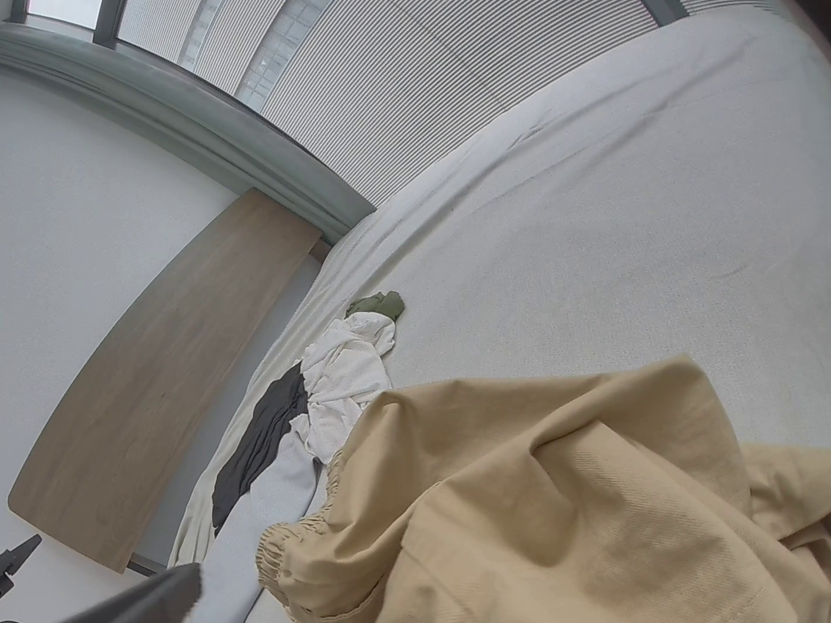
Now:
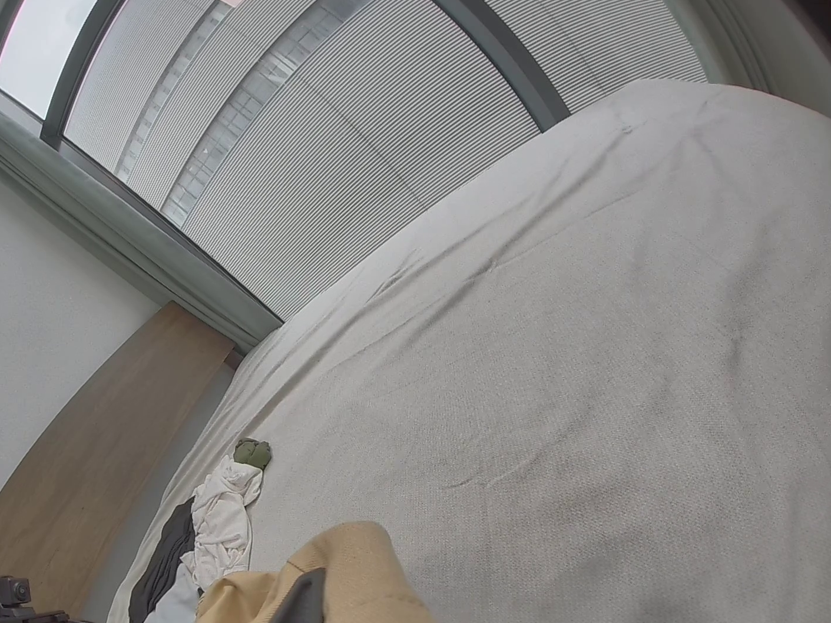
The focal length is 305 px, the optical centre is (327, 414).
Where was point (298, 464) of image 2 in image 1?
[456, 300]
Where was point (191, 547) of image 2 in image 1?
[303, 410]
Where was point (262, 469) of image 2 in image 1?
[394, 319]
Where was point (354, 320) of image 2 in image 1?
[493, 167]
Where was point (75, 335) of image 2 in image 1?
[150, 225]
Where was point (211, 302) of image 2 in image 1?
[297, 184]
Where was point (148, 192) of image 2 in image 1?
[218, 80]
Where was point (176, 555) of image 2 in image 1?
[280, 424]
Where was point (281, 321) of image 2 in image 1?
[375, 206]
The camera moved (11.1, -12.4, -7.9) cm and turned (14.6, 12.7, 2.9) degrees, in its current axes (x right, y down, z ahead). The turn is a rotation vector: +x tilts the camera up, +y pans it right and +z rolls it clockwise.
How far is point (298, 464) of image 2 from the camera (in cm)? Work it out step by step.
Match in image 1: (456, 300)
Lens distortion: too large to triangulate
Depth ≈ 45.4 cm
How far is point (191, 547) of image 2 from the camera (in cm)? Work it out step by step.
Match in image 1: (303, 410)
Lens distortion: too large to triangulate
Depth ≈ 47.0 cm
